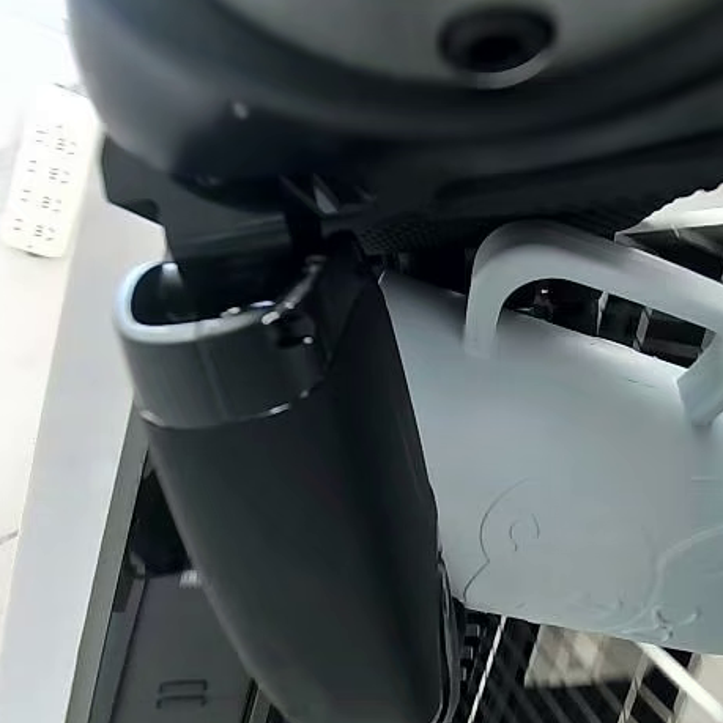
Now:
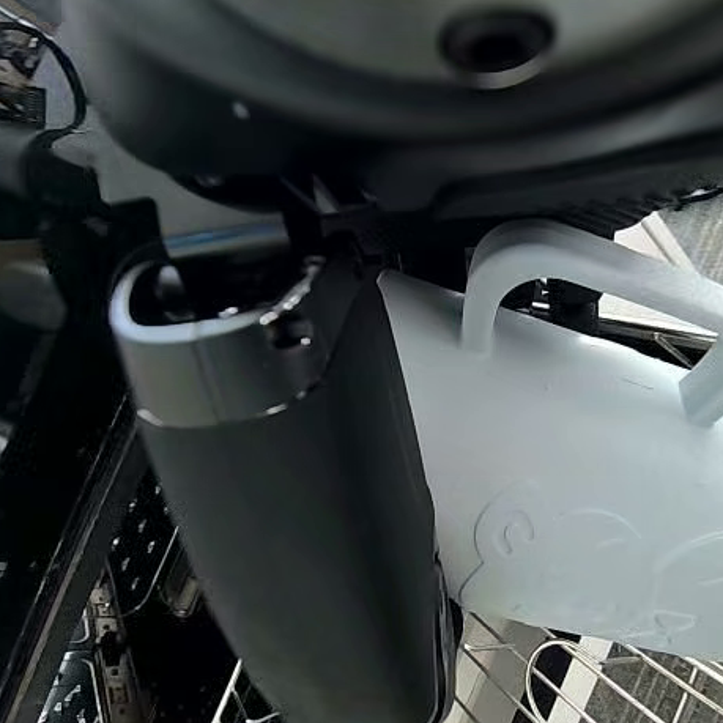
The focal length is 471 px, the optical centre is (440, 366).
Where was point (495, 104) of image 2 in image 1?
on the gripper
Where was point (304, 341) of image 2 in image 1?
on the gripper
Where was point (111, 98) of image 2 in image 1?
on the gripper
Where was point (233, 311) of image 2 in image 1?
on the gripper
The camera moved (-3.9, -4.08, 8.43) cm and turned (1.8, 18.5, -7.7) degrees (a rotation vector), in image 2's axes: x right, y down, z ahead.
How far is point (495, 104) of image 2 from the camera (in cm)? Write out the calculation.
In image 1: it moves with the camera, so can't triangulate
Estimated depth ≈ 4.3 cm
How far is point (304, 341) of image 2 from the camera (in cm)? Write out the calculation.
In image 1: it moves with the camera, so can't triangulate
Estimated depth ≈ 5.0 cm
